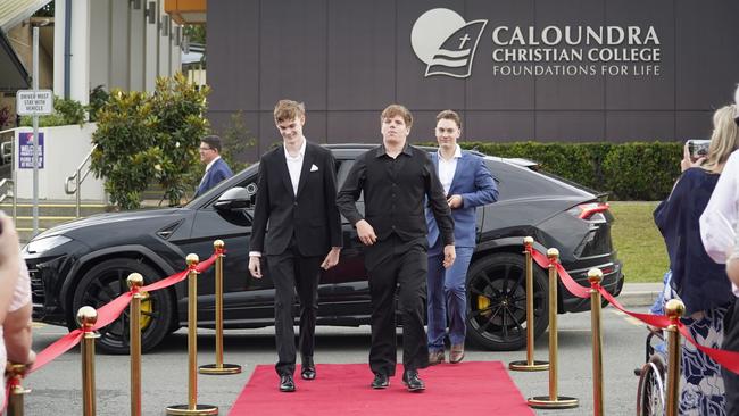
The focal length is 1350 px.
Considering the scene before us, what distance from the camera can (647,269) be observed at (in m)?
19.1

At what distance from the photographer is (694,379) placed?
6.09 metres

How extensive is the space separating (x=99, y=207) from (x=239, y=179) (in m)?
15.1

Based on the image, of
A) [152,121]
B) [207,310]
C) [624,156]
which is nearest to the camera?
[207,310]

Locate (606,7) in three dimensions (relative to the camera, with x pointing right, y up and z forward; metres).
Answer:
(5.13, 4.34, 29.23)

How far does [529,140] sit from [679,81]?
353cm

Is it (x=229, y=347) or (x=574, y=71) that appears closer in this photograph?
(x=229, y=347)

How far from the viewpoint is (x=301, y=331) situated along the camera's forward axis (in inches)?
382

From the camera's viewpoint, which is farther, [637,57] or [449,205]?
[637,57]

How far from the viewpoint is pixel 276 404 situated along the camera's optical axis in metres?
8.85

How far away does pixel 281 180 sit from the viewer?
31.4 ft

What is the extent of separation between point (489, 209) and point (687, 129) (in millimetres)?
18799

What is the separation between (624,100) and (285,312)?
69.1 feet

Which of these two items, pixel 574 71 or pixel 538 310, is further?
pixel 574 71

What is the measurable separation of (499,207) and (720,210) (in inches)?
264

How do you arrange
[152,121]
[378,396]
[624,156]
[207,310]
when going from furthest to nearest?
[624,156]
[152,121]
[207,310]
[378,396]

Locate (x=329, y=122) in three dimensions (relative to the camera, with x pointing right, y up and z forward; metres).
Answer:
(-0.87, 1.85, 29.12)

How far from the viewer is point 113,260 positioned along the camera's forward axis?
37.3ft

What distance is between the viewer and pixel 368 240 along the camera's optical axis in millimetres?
9266

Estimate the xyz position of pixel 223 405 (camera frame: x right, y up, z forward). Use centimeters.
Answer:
(-97, -130, 894)

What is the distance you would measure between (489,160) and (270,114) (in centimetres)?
1752

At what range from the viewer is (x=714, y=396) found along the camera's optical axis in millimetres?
5969

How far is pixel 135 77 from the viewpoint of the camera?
141ft
